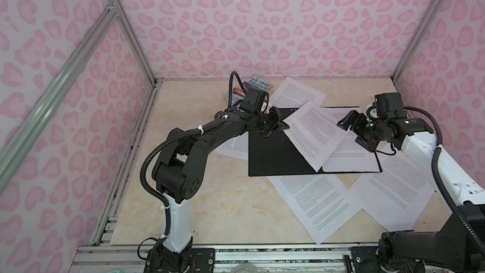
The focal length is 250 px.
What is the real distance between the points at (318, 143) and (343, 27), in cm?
49.6
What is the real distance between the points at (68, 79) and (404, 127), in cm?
87.7
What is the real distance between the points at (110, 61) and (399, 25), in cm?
115.6
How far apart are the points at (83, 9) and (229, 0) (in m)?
0.481
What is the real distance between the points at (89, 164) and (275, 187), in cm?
62.3
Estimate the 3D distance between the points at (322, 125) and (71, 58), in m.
0.895
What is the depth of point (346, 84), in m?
1.217
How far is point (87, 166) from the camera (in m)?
0.831
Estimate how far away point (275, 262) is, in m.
0.762
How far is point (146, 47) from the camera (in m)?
1.127
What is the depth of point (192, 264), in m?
0.739
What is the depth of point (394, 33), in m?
1.085
